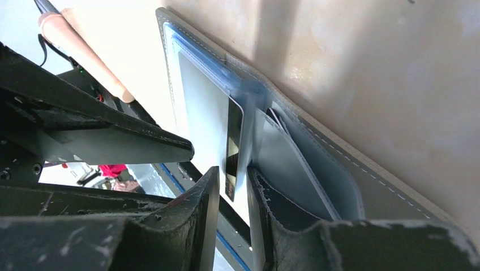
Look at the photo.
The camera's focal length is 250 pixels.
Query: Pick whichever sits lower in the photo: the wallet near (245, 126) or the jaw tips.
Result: the jaw tips
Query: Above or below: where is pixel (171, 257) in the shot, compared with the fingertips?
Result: below
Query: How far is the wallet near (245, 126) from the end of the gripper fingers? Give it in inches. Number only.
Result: 1.8
